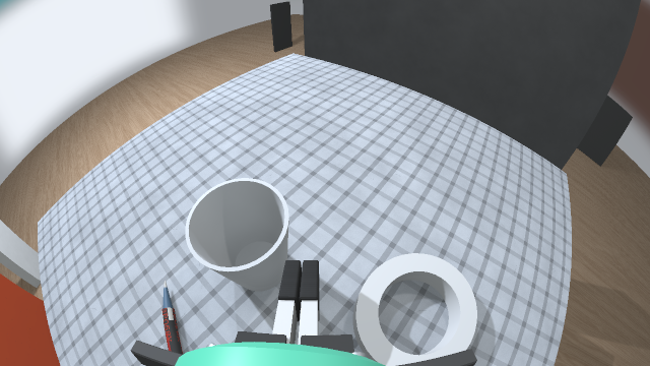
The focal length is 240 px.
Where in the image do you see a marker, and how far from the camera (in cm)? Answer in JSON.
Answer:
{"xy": [171, 323], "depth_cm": 16.9}

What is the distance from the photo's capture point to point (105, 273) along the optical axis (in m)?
0.200

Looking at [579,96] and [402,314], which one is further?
[579,96]

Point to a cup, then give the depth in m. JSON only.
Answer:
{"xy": [241, 232], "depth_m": 0.224}

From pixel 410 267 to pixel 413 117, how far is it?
290mm

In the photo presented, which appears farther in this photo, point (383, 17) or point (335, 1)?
point (335, 1)

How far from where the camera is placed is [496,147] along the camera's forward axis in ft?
1.169

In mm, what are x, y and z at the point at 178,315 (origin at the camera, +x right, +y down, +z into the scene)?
(-145, 131, 185)

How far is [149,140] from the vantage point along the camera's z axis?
1.205 feet

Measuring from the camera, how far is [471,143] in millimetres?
360

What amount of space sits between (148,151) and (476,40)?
65.0cm

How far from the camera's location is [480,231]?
0.250 metres

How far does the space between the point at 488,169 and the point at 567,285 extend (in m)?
0.215

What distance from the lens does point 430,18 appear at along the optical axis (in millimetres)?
394

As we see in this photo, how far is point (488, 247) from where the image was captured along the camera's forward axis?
235 mm

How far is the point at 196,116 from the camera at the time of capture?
0.411 m

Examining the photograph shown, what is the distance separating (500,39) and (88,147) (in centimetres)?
305.4

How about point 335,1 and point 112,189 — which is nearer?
point 112,189

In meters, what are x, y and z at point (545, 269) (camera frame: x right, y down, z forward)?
(0.280, 0.110, 0.205)
